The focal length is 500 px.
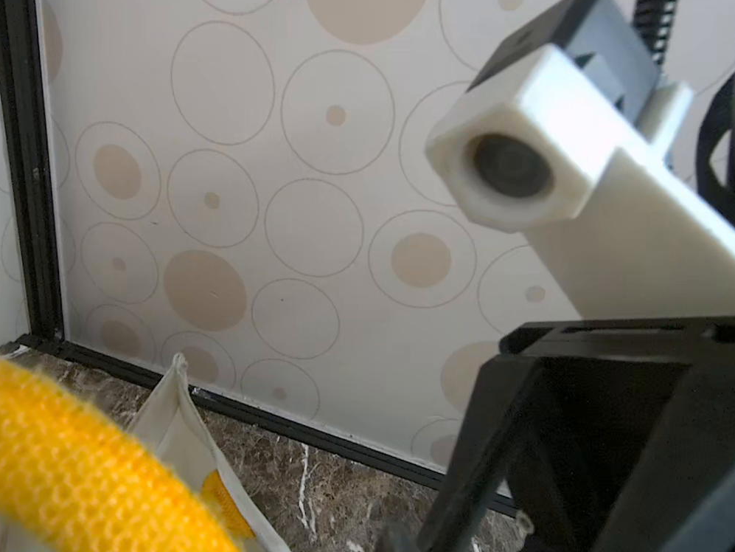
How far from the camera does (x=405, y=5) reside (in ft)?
1.319

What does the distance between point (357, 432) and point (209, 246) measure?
0.287 metres

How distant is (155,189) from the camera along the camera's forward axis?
0.507 meters

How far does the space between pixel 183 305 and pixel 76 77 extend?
262 millimetres

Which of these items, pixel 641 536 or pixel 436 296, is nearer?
pixel 641 536

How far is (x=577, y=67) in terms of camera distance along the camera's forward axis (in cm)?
10.9

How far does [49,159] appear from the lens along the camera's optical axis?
0.497 m

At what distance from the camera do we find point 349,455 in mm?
548

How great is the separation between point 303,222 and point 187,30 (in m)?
0.200

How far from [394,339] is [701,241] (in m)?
0.446

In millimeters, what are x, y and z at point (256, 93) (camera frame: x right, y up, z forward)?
(-106, 158, 447)

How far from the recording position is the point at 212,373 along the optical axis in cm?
62.4

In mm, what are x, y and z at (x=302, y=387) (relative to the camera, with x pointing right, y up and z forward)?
(-85, -129, 612)

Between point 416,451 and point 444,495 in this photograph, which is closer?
point 444,495

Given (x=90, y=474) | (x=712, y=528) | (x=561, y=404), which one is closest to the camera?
(x=90, y=474)

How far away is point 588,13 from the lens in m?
0.112

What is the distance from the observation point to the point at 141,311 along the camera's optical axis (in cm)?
59.0

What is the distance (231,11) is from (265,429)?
1.308ft

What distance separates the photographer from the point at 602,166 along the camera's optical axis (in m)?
0.112

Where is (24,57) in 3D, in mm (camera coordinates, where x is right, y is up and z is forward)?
(-333, 199, 428)

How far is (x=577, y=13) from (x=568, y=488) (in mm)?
115

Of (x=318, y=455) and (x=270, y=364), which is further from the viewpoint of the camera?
(x=270, y=364)

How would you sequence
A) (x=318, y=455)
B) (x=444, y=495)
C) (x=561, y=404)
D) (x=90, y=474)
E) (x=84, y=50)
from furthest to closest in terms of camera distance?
(x=318, y=455), (x=84, y=50), (x=561, y=404), (x=444, y=495), (x=90, y=474)
